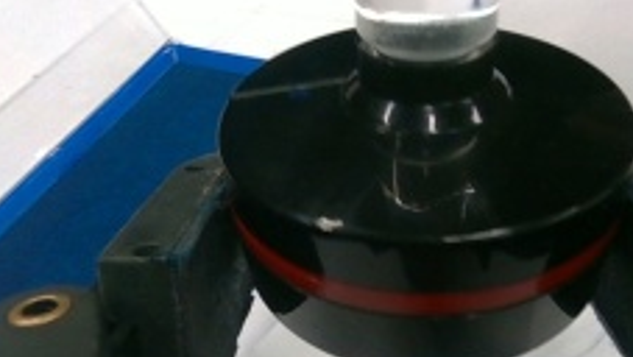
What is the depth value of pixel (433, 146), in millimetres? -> 79 millimetres
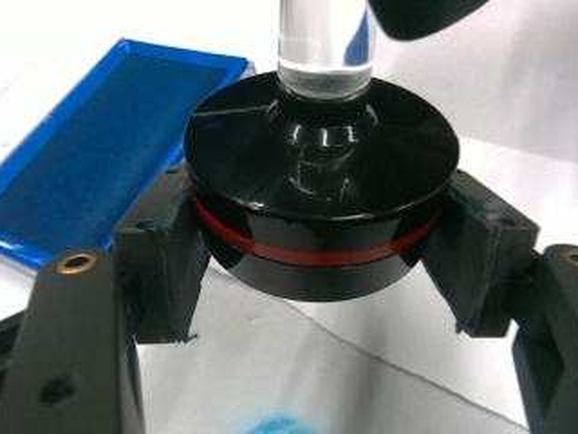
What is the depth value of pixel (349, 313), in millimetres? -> 140 millimetres
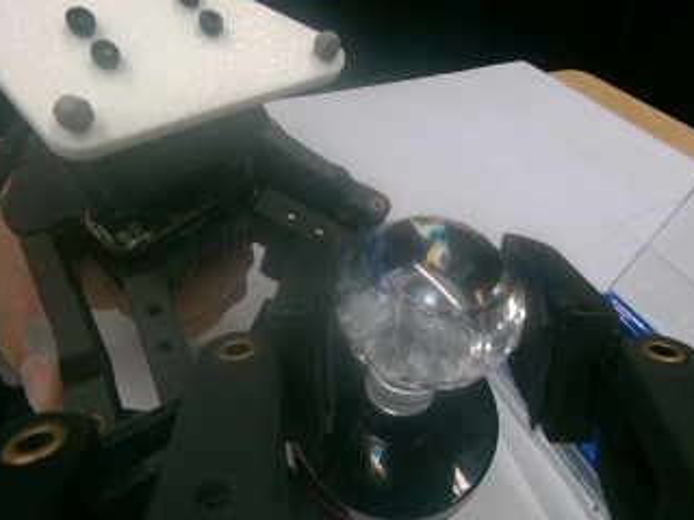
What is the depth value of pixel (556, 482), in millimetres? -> 200 millimetres
